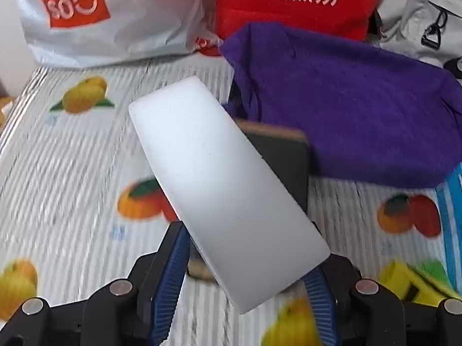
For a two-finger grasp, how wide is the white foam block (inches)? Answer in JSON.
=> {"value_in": 1.2}
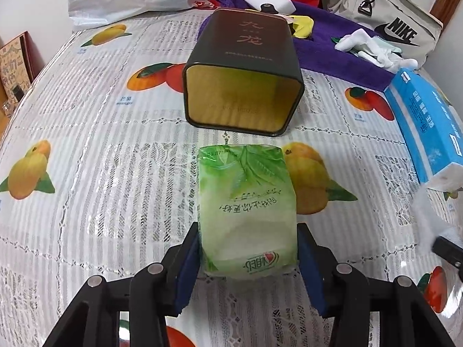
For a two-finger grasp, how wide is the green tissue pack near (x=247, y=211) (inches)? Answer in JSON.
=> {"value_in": 2.0}
